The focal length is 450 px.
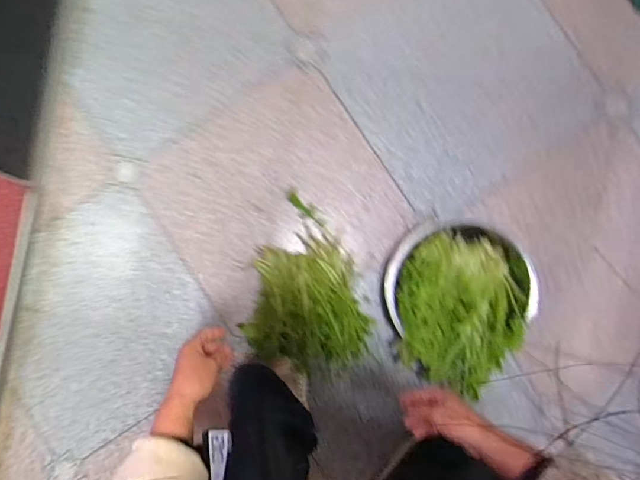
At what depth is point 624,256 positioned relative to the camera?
4.032ft

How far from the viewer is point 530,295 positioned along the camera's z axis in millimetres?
1099

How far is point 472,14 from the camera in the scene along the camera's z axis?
46.38 inches

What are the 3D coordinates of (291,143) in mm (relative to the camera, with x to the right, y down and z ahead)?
(-79, -243, 1164)

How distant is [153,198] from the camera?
111.5 centimetres

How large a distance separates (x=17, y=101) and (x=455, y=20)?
1.21 m

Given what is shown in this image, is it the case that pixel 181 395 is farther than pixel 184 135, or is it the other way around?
pixel 184 135

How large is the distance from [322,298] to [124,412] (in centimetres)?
58.9

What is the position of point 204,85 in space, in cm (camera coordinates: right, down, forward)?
(-30.1, -39.3, 115.2)

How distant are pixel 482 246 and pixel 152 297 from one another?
2.686ft

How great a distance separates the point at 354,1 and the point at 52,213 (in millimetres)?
935

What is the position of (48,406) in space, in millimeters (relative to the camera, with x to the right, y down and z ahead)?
(-699, 430, 1052)

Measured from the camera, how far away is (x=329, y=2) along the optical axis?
1.21 metres

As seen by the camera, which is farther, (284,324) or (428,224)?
(428,224)

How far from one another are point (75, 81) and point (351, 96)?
2.277 feet

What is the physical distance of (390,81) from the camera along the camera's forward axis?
1.19 meters

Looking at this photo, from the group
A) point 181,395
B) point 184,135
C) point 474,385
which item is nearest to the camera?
point 181,395

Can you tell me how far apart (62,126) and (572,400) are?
1.45 m

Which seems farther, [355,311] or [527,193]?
[527,193]

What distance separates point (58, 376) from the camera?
106.2 cm

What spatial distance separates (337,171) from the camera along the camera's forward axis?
1169 mm

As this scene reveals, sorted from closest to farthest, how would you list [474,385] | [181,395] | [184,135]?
[181,395] < [474,385] < [184,135]

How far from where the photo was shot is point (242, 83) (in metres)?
1.17
